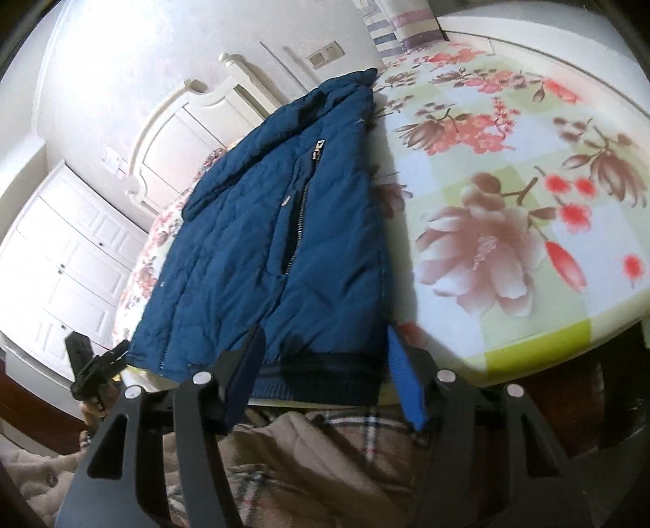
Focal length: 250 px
Report the depth value at the white headboard at (183,130). In mm, please. Number only. -> 1210
How far is point (411,334) from me, looking through this camera in mm? Number only. -> 125
